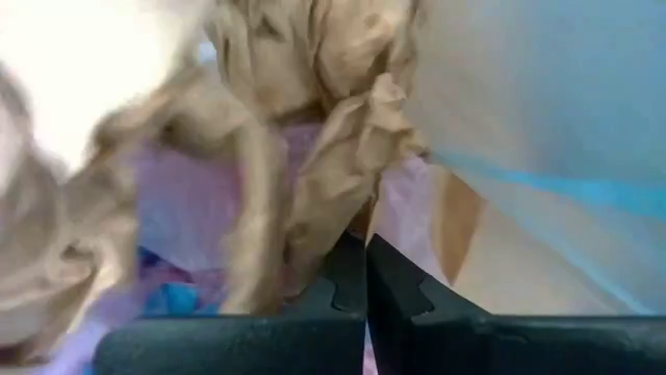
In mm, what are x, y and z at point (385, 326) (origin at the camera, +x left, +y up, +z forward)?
(-11, -30, 75)

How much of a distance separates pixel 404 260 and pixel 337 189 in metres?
0.05

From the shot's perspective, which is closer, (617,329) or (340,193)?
(617,329)

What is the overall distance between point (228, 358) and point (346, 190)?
0.09m

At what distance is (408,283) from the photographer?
7.0 centimetres

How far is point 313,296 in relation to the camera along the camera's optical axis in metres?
0.06

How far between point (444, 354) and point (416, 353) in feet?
0.04

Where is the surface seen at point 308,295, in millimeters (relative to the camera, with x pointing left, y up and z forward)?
(5, -20, 64)

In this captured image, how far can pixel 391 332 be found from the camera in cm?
7.1

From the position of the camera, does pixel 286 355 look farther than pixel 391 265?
No

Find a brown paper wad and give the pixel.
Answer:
(350, 146)

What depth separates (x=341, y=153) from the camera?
0.424ft

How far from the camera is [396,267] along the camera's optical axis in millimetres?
78

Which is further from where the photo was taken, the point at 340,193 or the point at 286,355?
the point at 340,193

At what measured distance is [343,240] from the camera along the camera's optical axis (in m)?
0.10

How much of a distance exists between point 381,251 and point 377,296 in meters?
0.01

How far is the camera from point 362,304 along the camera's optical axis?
6.3 cm

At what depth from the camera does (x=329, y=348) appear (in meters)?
0.04
